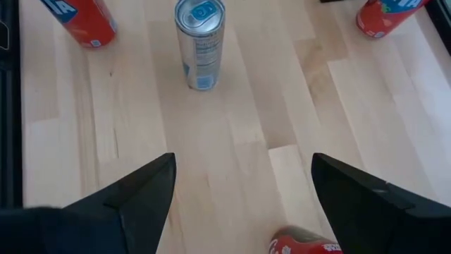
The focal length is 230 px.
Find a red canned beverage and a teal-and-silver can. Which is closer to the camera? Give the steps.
Red canned beverage: pixel (83, 15), depth: about 28.5 cm
Teal-and-silver can: pixel (199, 13), depth: about 22.9 cm
Compare the depths: 22.9 < 28.5
Closer to the camera: teal-and-silver can
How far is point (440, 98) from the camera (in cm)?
38.8
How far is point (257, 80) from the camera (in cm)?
36.5
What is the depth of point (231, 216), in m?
0.308
